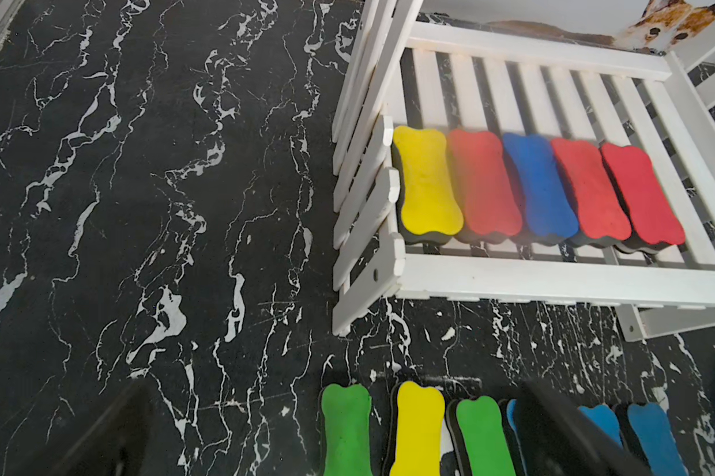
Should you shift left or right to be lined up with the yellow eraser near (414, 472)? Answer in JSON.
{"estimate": "right"}
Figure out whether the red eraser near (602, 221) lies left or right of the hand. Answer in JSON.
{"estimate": "right"}
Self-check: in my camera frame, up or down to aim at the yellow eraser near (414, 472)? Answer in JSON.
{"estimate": "down"}
